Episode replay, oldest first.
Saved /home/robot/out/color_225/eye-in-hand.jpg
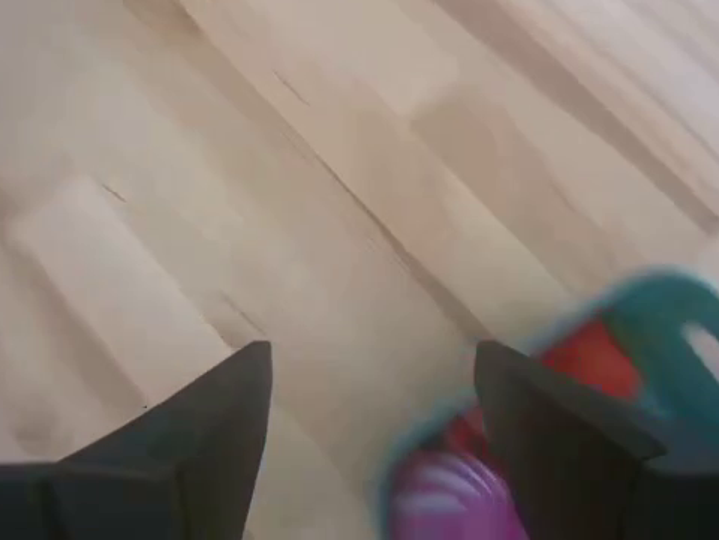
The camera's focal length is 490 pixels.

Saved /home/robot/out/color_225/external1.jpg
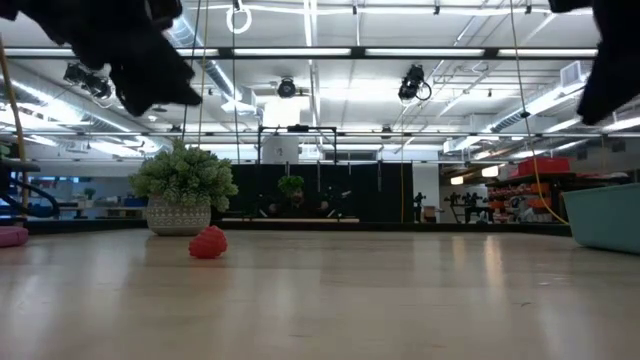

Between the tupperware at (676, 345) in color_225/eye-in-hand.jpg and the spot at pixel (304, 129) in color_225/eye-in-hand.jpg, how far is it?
192 millimeters
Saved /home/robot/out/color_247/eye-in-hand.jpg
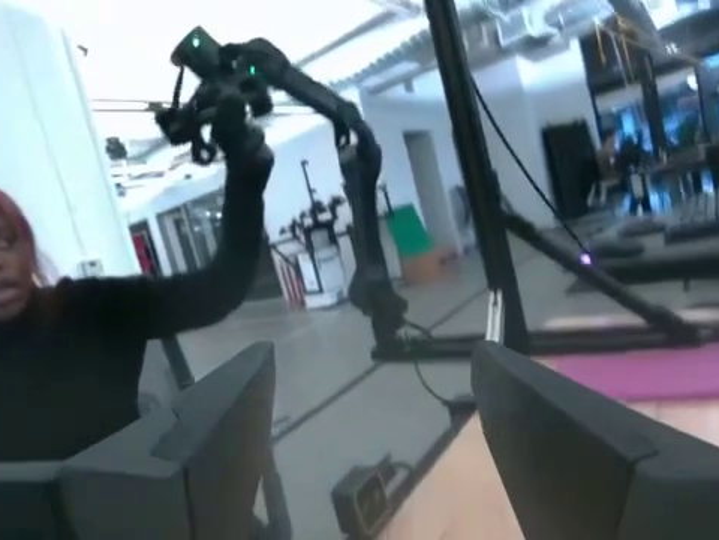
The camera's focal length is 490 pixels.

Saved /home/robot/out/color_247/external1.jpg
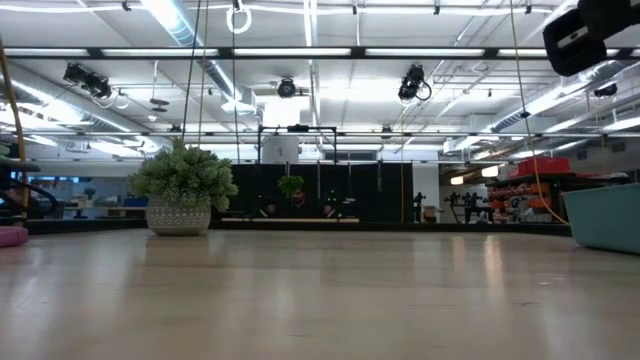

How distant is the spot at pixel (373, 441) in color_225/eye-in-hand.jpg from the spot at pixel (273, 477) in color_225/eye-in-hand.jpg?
47 millimeters
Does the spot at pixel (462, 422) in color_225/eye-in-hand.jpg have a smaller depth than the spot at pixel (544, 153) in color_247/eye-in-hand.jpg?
yes
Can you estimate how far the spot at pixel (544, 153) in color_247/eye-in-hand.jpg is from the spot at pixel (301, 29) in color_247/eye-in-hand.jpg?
2554 millimeters
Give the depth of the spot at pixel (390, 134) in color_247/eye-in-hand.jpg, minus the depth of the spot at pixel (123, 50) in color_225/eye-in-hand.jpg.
4563 millimeters
